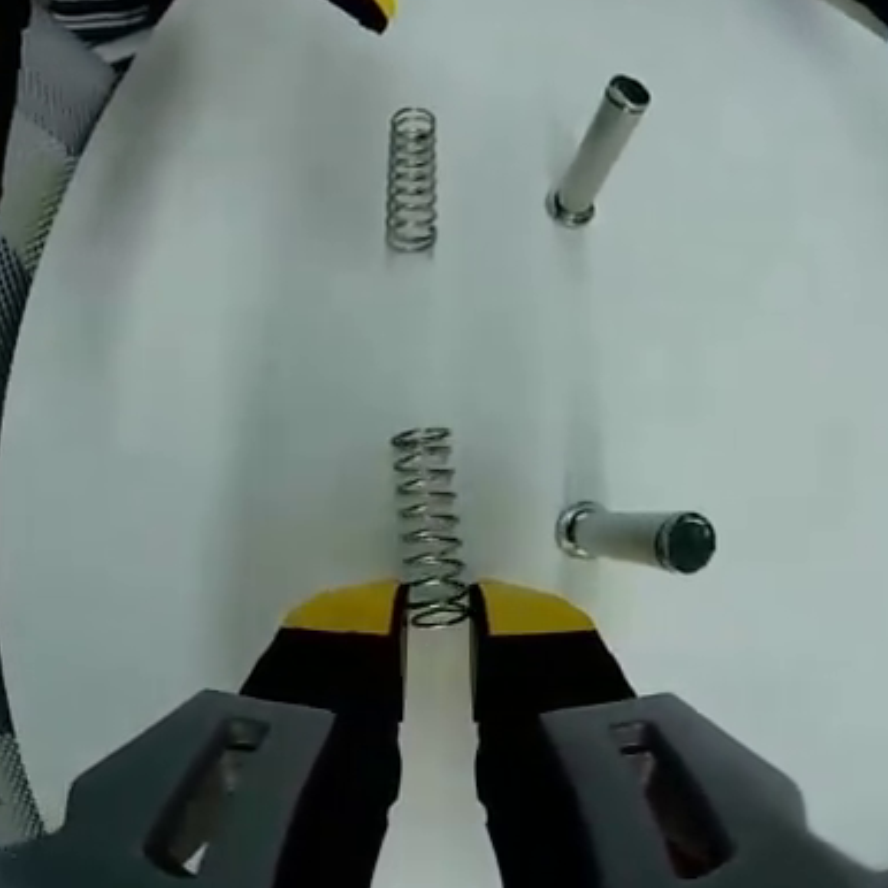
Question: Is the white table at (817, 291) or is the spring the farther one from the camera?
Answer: the white table

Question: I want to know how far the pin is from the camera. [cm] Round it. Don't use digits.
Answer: eight centimetres

